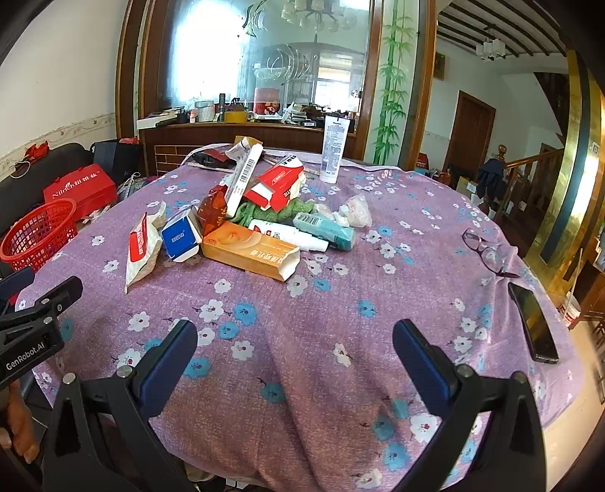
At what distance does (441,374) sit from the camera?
0.061 metres

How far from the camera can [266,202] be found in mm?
269

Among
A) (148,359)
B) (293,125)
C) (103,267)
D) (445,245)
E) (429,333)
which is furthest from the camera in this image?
(293,125)

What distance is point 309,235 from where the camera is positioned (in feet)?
0.899

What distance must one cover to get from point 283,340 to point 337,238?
0.451 feet

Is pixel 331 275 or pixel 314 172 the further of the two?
pixel 314 172

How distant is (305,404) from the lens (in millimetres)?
127

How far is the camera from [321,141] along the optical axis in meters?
0.882

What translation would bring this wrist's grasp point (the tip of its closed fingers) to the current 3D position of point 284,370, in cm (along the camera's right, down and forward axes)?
(-0.7, 4.3, 1.4)

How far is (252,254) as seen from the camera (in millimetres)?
229

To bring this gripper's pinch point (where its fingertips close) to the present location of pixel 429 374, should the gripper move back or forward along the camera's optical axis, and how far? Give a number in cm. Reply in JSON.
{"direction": "back", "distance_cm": 6.2}

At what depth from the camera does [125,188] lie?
36.03 inches

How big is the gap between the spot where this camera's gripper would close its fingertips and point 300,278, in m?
0.115

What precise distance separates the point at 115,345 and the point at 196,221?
0.500 ft

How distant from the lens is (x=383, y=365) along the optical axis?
163 mm

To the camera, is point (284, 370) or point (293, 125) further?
point (293, 125)

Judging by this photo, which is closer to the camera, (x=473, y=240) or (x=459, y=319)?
(x=459, y=319)

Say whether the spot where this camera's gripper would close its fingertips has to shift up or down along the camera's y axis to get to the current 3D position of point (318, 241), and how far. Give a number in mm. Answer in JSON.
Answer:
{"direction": "up", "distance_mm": 51}

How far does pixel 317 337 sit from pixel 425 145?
4598 millimetres

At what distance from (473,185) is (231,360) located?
3676 millimetres

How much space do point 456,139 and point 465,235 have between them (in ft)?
14.256

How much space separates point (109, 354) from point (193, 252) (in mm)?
129

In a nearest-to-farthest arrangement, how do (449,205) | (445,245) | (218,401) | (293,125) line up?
(218,401) < (445,245) < (449,205) < (293,125)

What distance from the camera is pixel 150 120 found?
901 mm

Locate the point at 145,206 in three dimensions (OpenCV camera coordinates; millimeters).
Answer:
(-269, -86, 355)

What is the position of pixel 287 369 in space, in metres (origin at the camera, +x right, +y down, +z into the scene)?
(-0.005, 0.079, 0.145)

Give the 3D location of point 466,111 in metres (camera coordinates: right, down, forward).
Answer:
(3.182, -2.631, 2.798)
